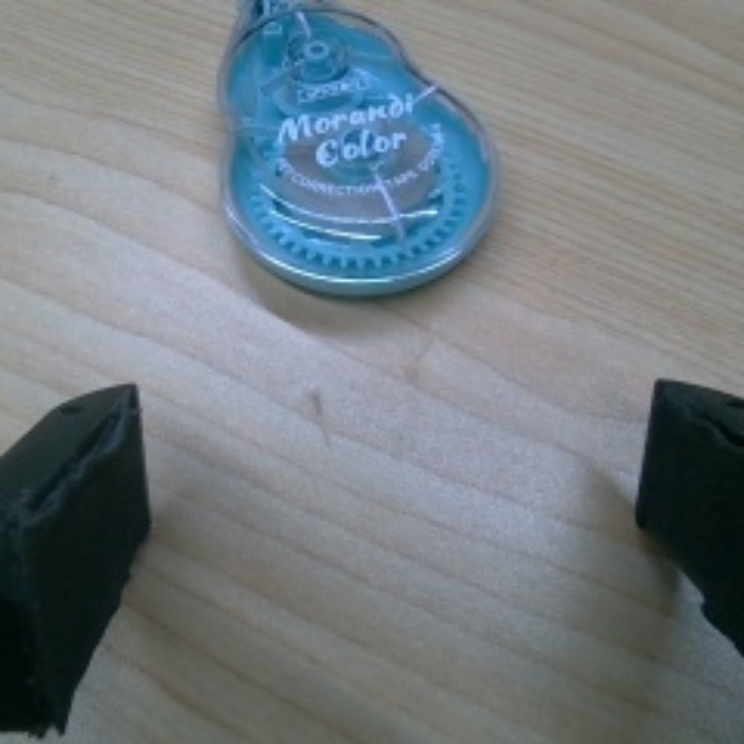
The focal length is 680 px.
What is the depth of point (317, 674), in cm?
9.3
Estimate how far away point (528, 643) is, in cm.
9.5
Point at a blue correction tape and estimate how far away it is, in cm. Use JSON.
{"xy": [361, 184], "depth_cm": 11.9}
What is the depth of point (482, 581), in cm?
9.9
